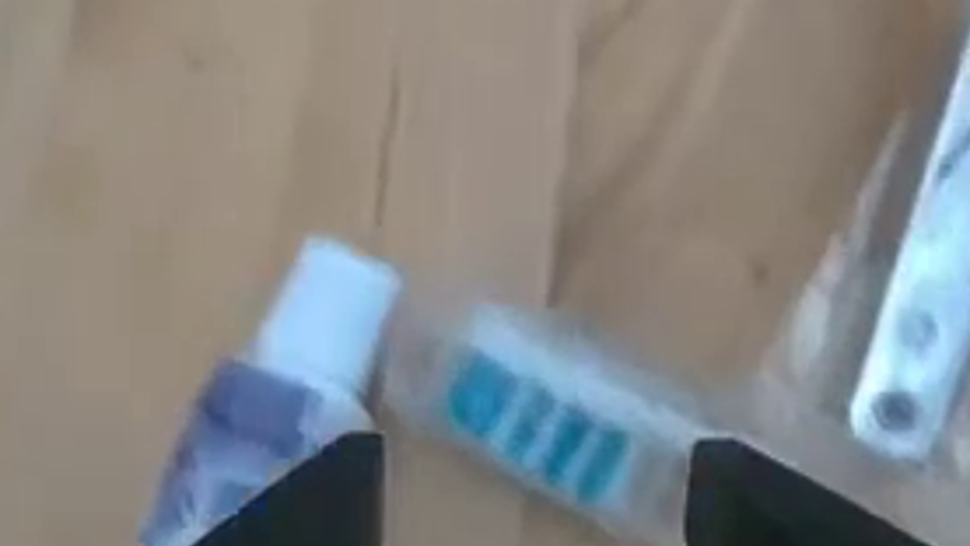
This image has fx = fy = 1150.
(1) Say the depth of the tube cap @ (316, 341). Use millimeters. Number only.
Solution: 162
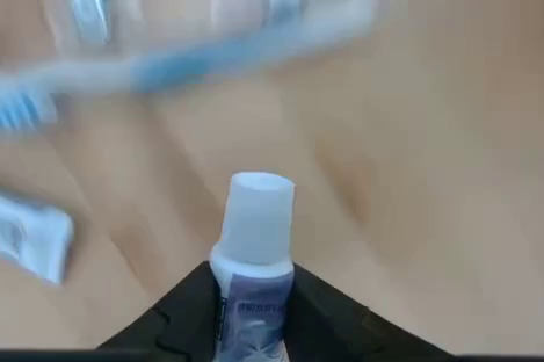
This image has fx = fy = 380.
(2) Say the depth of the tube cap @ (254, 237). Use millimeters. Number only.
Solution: 90
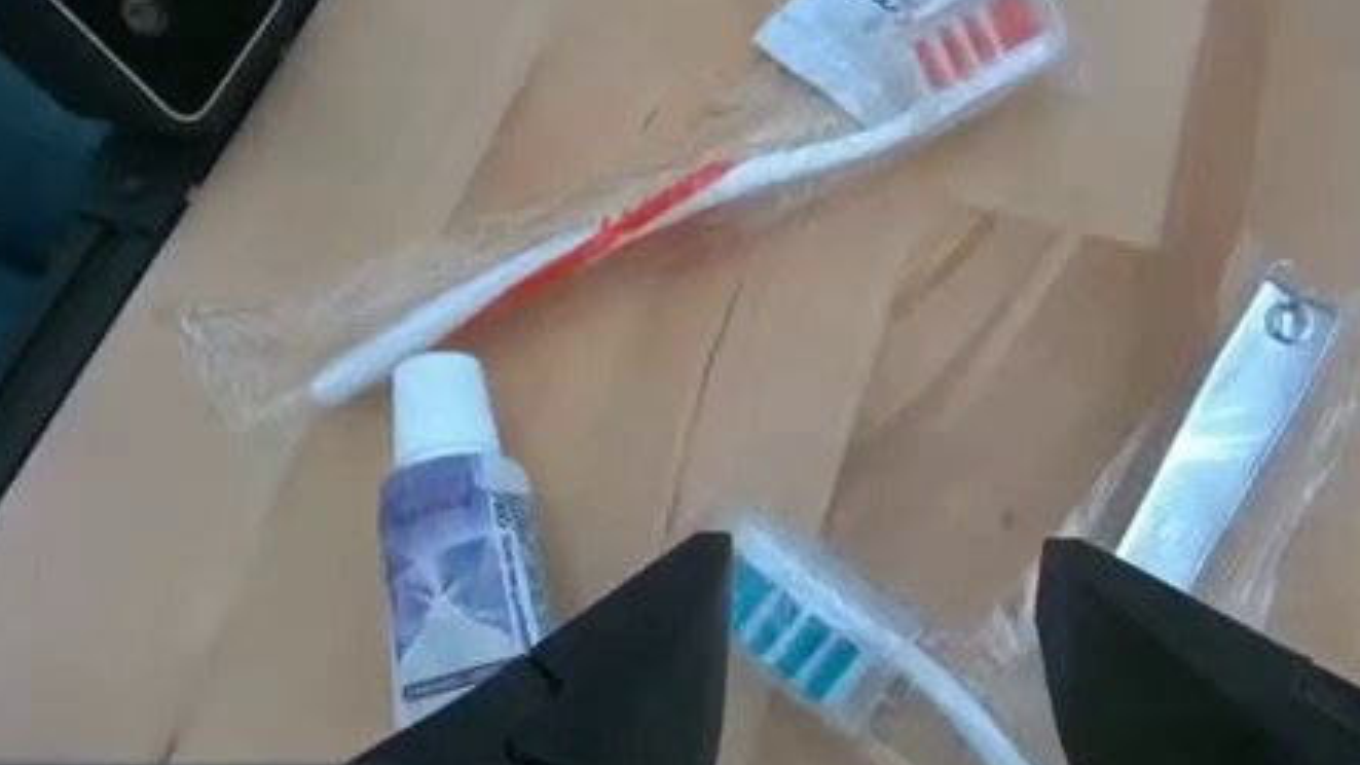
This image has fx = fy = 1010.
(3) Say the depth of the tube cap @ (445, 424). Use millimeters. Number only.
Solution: 167
